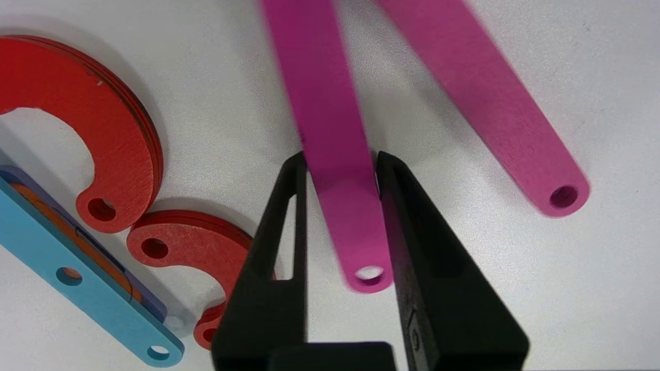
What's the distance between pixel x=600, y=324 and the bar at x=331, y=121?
about 15.4 centimetres

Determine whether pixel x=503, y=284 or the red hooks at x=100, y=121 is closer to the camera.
the red hooks at x=100, y=121

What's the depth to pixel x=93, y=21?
about 10.2 centimetres

